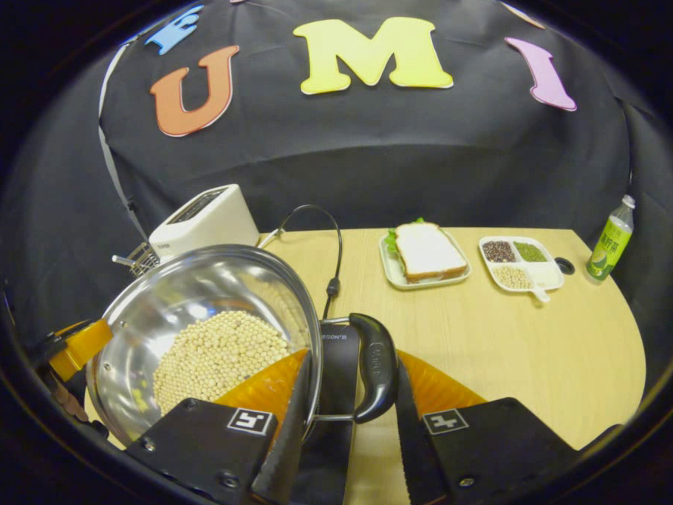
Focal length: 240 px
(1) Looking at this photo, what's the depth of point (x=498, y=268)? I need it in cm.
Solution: approx. 35.2 centimetres
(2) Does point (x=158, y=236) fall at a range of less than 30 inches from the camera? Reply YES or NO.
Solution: YES
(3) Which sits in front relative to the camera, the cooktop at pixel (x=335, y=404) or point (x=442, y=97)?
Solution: the cooktop at pixel (x=335, y=404)
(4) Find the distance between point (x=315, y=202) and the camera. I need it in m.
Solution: approx. 0.648 metres
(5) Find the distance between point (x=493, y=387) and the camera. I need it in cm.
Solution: approx. 20.2 centimetres
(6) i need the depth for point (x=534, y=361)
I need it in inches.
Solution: approx. 8.1 inches
